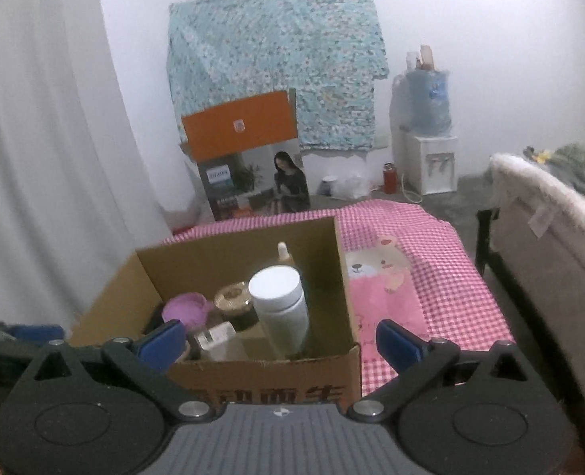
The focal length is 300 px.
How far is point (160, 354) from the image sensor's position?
9.4cm

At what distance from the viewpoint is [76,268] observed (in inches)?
41.79

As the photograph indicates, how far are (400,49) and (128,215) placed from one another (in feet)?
5.75

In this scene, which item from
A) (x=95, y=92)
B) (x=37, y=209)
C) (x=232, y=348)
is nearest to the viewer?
(x=232, y=348)

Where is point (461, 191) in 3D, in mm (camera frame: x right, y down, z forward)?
(999, -280, 1555)

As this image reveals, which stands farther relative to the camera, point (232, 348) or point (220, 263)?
point (220, 263)

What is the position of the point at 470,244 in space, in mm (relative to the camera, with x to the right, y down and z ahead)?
(766, 22, 1119)

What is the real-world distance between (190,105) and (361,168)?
43.61 inches

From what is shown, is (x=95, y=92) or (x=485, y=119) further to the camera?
(x=485, y=119)

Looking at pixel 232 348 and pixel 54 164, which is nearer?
pixel 232 348

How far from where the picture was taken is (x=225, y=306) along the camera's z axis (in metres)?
0.36

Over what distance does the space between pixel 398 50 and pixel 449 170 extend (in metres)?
0.76

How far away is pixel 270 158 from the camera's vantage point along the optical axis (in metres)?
1.16

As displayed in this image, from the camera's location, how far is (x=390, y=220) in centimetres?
53.7

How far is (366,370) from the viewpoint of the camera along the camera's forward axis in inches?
11.28

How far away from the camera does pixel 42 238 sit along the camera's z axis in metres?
0.90

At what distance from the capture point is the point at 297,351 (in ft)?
0.96

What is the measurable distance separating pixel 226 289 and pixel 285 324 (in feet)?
0.46

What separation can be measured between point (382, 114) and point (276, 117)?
835 mm

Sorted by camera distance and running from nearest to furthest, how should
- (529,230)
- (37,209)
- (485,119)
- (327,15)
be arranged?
(529,230), (37,209), (327,15), (485,119)

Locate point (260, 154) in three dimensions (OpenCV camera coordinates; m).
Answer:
(-0.127, -0.327, 1.147)

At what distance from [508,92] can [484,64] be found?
246 millimetres

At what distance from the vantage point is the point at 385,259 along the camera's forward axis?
44.0cm
